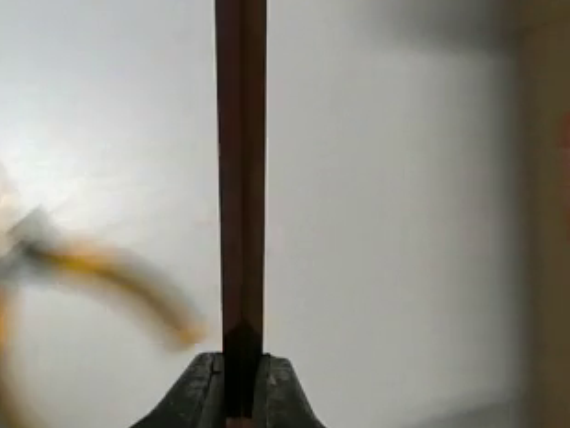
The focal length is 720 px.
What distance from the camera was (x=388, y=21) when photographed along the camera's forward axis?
1.506 feet

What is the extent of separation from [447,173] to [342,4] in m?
0.122

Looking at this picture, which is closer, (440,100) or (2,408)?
(2,408)

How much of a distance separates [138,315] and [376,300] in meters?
0.146

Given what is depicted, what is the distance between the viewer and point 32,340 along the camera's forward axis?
1.061ft

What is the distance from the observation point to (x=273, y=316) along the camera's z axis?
0.388 metres

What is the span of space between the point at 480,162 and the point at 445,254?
0.223ft

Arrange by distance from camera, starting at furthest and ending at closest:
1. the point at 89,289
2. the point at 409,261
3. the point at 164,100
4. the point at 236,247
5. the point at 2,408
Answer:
1. the point at 409,261
2. the point at 164,100
3. the point at 89,289
4. the point at 2,408
5. the point at 236,247

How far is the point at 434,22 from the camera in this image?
0.477 metres

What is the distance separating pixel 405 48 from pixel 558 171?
124 mm

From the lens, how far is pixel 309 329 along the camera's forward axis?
0.399 metres

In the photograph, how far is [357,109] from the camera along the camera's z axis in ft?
1.435

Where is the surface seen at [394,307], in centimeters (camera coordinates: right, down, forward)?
(6.5, 5.7, 43.1)

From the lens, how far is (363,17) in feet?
1.473

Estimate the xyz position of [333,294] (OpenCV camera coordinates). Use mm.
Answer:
(28, 47, 411)

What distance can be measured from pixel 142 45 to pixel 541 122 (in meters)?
0.223

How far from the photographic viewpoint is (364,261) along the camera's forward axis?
425 millimetres

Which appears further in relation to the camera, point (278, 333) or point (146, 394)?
point (278, 333)

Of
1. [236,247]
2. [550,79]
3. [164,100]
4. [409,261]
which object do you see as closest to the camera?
[236,247]

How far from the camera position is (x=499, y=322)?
0.472 meters

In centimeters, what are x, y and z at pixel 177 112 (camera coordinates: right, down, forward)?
(-5.5, -5.1, 37.8)

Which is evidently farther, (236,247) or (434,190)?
(434,190)

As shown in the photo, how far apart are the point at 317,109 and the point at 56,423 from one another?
0.223m
